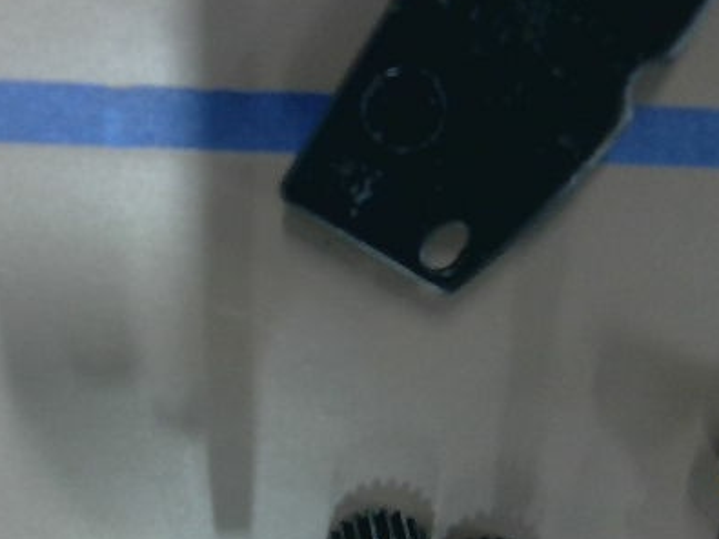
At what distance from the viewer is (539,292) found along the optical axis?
157 mm

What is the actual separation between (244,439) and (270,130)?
59 millimetres

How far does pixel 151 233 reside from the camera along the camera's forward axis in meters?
0.145

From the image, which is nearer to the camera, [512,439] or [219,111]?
[219,111]

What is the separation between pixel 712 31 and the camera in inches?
5.71

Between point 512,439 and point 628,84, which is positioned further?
point 512,439

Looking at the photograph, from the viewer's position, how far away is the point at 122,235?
0.144 metres

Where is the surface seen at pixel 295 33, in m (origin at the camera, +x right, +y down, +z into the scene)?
(-0.010, -0.037, 0.137)

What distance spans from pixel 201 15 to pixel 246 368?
2.43 inches

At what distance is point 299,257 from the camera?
0.490 ft

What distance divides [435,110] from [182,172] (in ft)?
0.141

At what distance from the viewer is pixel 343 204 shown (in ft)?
0.450

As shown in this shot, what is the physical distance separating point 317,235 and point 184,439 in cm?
4.8

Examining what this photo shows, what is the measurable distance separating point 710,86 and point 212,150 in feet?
0.276

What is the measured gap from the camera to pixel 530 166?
0.456 ft

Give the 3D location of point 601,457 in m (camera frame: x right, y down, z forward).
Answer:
(0.048, 0.038, 0.170)

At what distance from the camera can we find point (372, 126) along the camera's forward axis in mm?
134

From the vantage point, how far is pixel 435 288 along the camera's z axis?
0.475ft

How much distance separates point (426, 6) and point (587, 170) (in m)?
0.037

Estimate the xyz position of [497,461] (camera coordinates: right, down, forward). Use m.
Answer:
(0.027, 0.038, 0.168)
